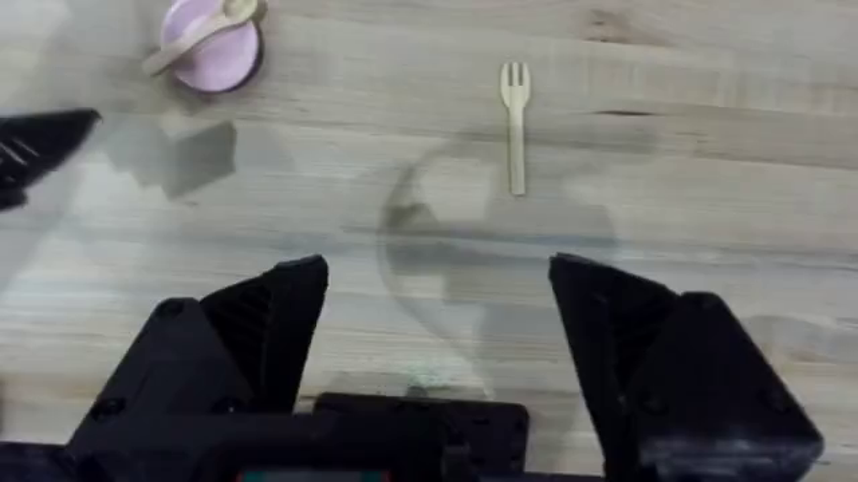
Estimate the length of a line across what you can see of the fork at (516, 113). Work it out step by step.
True size ≈ 11.3 cm
Endpoints: (516, 62), (516, 194)
Apparent size = 194 - 62 = 132 px
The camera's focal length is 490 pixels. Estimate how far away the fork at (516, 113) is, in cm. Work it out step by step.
Distance from the camera = focal length × true size / apparent size = 490 × 11.3 / 132 = 41.9 cm
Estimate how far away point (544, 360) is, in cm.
46.1
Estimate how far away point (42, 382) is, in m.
0.452
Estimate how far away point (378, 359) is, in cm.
45.7
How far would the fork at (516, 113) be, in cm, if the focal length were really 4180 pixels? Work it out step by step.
Distance from the camera = focal length × true size / apparent size = 4180 × 11.3 / 132 = 357.8 cm
